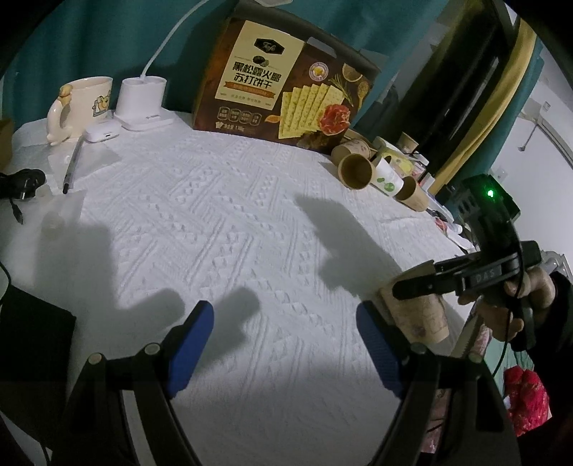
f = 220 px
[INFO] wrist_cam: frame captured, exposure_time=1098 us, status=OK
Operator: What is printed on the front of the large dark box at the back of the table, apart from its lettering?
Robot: Pictures of food
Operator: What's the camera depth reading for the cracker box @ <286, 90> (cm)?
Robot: 32.7 cm or so.
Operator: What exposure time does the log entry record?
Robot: The log entry records an exposure time of 1098 us.
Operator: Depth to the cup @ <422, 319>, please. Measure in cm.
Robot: 18.2 cm.
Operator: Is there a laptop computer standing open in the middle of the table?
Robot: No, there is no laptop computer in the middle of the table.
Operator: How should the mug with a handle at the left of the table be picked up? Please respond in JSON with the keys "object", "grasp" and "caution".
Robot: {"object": "mug", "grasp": "Hold it by the handle or around the body", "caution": "Keep it upright in case it contains liquid"}
